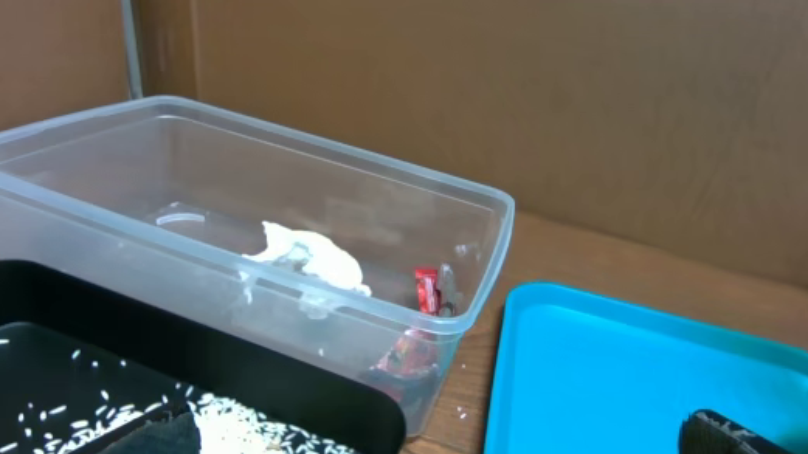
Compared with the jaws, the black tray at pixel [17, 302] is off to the left.
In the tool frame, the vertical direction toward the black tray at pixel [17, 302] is down.
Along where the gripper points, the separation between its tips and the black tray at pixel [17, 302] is 0.187 m.
